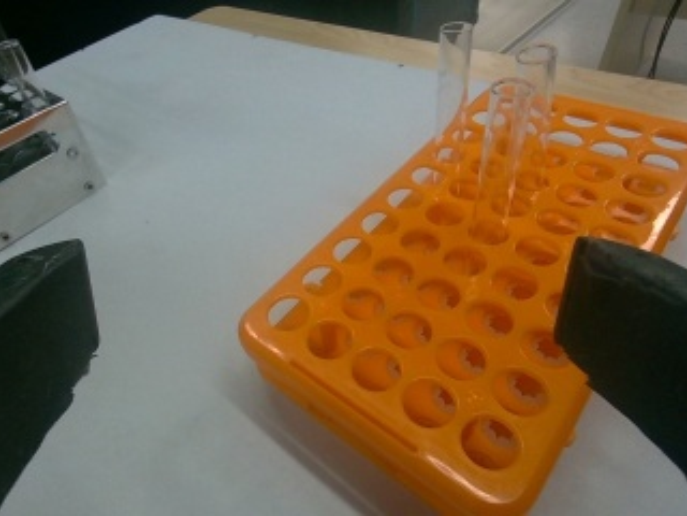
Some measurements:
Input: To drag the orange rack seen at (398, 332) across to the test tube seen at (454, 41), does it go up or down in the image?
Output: up
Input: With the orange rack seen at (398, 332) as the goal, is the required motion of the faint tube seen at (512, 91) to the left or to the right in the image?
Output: left
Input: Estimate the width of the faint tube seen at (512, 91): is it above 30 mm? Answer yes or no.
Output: no
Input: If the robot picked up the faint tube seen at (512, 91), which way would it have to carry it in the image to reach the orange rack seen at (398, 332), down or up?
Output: down
